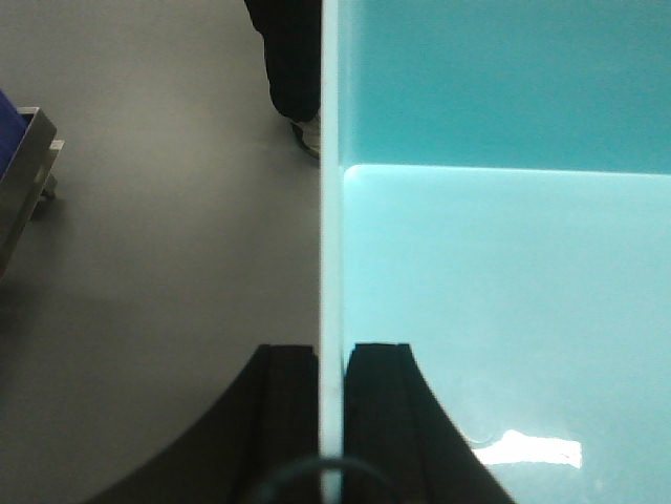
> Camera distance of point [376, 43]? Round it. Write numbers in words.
twenty-one centimetres
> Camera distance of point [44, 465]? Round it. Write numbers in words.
one hundred thirty-seven centimetres
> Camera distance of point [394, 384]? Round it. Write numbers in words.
nine centimetres
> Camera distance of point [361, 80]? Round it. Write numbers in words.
twenty-two centimetres
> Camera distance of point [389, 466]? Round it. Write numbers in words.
eight centimetres
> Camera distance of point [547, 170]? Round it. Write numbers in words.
twenty-four centimetres
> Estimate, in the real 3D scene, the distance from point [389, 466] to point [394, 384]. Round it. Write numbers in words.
two centimetres
